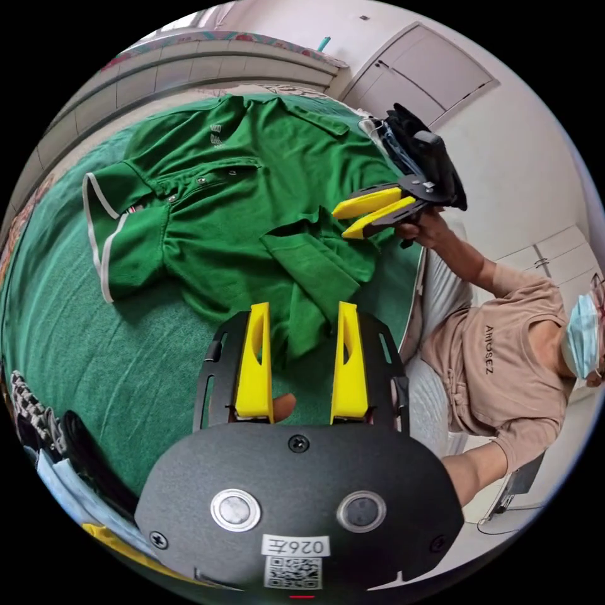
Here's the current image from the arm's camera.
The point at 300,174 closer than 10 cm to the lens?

no

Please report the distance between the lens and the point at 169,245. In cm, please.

16.5 cm

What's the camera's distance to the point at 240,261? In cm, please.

20.3 cm

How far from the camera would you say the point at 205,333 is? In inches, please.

7.3 in

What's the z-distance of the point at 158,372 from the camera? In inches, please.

6.0 in

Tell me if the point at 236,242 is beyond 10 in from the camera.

no

